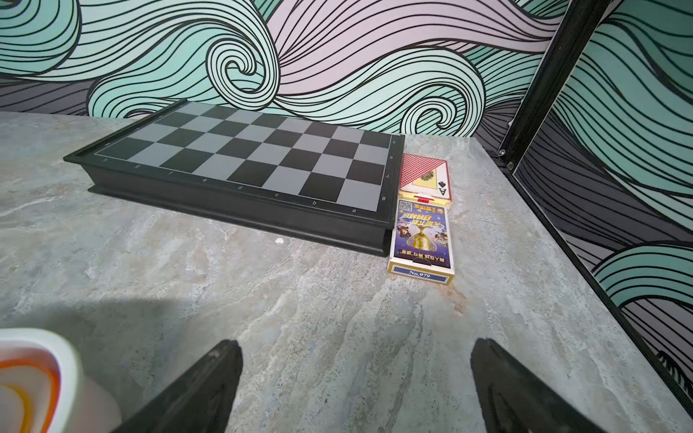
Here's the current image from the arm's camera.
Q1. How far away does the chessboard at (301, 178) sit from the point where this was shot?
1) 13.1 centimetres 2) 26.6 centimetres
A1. 2

